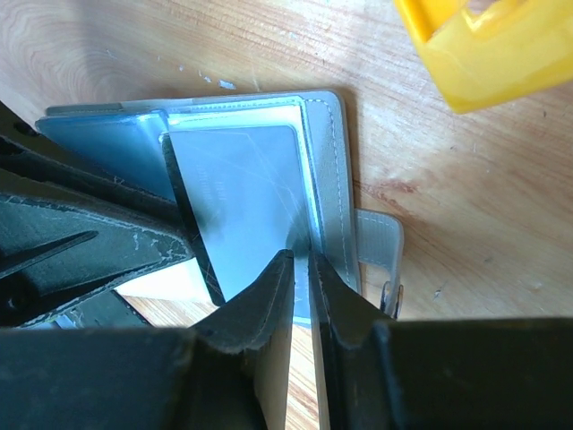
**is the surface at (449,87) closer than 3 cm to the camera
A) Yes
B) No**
B

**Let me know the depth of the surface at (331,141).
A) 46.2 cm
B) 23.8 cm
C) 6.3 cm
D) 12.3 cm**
D

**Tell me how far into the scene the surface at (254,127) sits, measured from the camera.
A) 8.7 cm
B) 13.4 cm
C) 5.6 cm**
B

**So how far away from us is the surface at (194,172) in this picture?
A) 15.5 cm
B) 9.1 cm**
A

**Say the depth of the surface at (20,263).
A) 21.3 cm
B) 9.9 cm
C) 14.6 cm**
C

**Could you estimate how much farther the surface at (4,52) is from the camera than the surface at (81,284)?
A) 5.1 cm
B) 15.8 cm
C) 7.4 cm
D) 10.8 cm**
D

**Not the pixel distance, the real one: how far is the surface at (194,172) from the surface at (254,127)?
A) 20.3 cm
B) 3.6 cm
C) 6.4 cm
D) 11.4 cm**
B

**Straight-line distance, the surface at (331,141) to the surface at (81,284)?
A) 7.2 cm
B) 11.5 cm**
B

